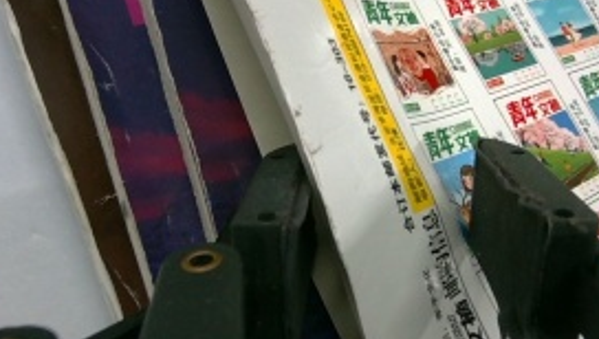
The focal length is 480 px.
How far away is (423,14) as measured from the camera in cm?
13.3

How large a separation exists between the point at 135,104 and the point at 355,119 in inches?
2.30

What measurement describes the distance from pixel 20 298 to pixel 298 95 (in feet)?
0.27

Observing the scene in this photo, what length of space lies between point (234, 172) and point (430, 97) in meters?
0.05

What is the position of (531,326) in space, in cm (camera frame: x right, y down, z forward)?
(3.6, 2.4, 7.1)

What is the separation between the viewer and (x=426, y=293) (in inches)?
3.64

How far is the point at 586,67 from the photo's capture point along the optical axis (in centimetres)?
15.7

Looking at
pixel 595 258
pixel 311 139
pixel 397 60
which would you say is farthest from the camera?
pixel 397 60

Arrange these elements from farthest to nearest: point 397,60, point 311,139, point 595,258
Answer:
point 397,60, point 311,139, point 595,258

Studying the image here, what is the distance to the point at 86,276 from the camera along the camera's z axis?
0.407 ft

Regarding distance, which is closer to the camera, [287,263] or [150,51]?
[287,263]

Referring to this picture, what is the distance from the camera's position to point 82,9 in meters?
0.12

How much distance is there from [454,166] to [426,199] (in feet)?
0.05

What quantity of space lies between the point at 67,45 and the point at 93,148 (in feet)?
0.10

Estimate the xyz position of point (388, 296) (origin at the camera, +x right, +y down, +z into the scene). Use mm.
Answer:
(17, 23, 89)

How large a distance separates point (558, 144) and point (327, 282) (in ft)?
0.30

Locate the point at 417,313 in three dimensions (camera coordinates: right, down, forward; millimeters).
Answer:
(23, 27, 90)

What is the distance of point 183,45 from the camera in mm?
130

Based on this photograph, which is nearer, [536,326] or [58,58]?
[536,326]

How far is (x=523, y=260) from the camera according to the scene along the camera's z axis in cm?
7.3

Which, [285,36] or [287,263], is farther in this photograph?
[285,36]

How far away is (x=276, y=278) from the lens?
0.235ft

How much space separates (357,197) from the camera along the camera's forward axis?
91mm
